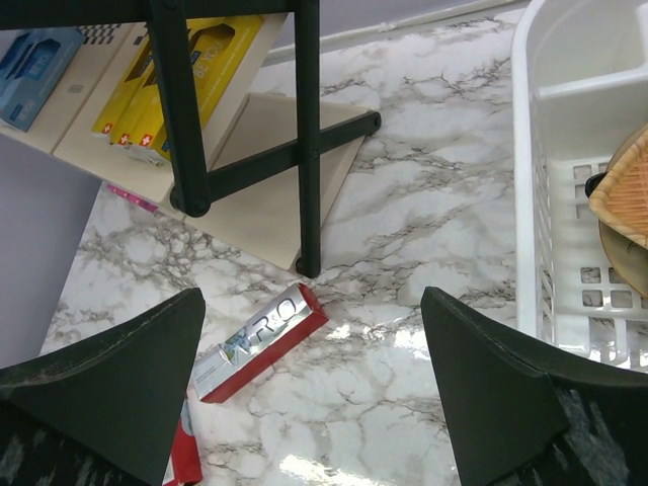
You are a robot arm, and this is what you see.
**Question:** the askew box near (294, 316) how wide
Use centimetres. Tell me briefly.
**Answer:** I'd put it at 5.7 cm.

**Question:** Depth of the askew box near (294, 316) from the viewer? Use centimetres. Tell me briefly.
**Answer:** Close to 46.1 cm.

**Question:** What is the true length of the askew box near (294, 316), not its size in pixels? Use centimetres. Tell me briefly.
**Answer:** Roughly 18.9 cm at its longest.

